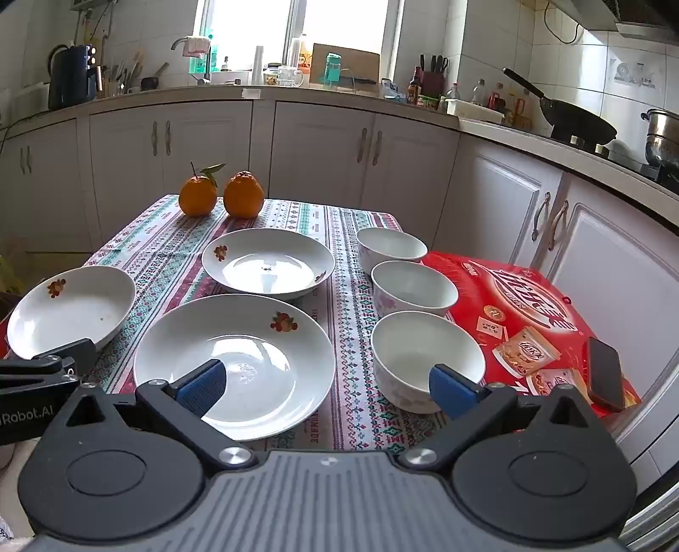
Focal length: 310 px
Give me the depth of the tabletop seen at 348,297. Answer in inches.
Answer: 16.5 inches
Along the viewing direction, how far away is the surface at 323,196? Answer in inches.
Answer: 48.9 inches
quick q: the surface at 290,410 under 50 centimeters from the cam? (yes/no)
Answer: yes
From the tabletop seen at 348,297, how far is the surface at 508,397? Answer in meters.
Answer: 0.345 meters
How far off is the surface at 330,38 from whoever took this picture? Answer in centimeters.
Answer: 130.5 centimeters
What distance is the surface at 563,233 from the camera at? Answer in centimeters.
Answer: 63.1 centimeters
